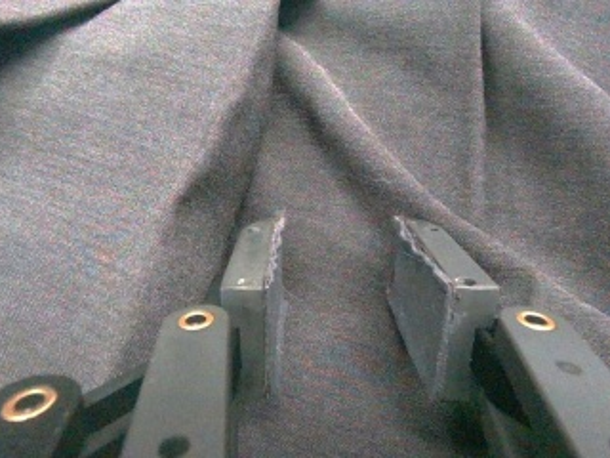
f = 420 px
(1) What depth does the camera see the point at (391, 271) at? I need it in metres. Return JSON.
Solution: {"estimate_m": 0.113}
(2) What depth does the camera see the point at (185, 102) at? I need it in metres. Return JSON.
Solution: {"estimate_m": 0.126}
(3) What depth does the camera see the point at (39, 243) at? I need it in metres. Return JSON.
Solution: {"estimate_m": 0.104}
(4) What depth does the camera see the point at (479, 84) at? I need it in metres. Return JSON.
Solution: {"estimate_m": 0.141}
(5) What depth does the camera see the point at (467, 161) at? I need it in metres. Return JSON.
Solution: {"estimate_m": 0.128}
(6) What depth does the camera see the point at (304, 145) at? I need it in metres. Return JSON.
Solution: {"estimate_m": 0.143}
